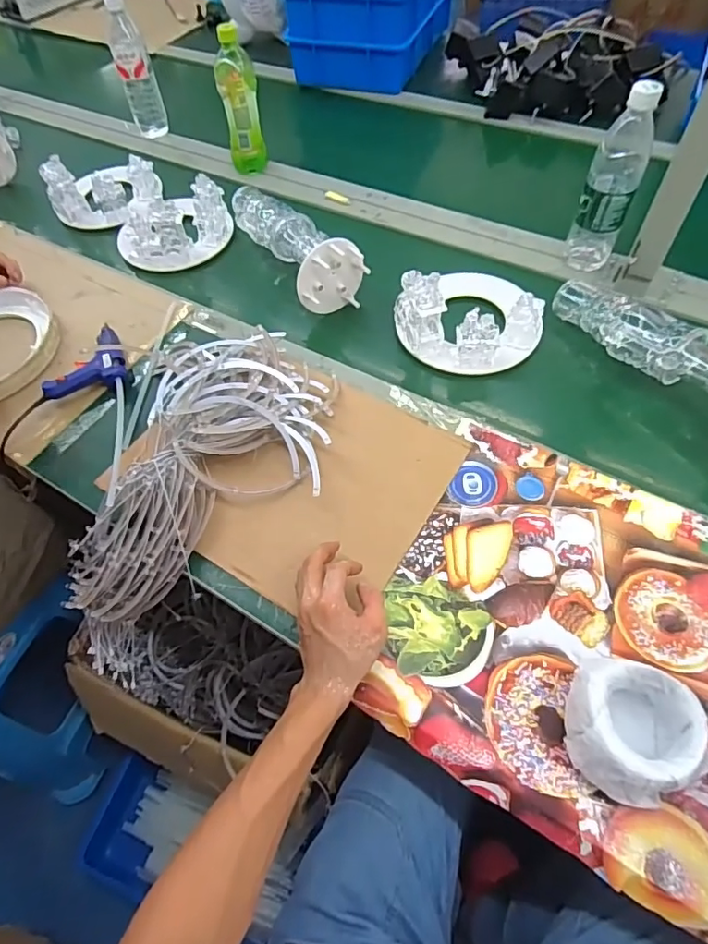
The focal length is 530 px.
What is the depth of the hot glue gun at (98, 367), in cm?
74.0
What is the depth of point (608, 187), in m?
0.685
